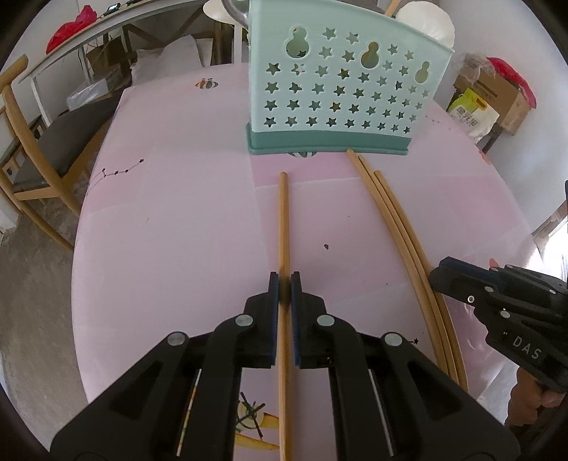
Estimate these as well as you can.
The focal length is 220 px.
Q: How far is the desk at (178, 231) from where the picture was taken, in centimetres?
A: The desk at (178, 231) is at a depth of 14.3 centimeters.
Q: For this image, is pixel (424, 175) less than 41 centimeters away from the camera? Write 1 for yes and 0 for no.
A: 1
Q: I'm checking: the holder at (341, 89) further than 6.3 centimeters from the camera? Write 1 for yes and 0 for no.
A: 1
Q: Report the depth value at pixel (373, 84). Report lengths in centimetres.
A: Pixel (373, 84) has a depth from the camera of 14.6 centimeters.
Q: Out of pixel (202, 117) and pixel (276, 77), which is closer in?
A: Checking pixel (202, 117) against pixel (276, 77), the one with less depth is pixel (276, 77).
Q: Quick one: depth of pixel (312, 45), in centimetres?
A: Relative to the camera, pixel (312, 45) sits at a depth of 11.4 centimeters.
